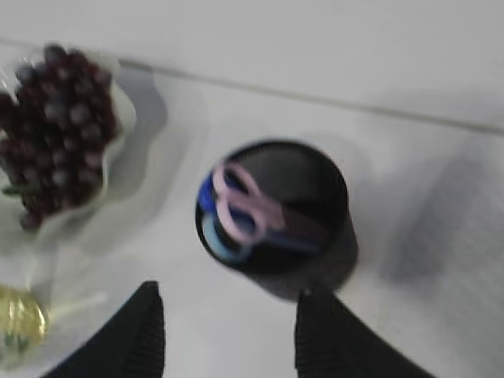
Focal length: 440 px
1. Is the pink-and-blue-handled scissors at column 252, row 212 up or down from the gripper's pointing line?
It's down in the gripper's frame.
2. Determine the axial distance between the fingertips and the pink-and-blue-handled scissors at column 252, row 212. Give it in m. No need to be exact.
Roughly 0.12 m.
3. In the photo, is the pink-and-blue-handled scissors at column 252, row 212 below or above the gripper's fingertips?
The pink-and-blue-handled scissors at column 252, row 212 appears above the gripper's fingertips in the photo.
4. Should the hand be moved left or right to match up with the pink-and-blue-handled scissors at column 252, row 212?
Confirmed: right.
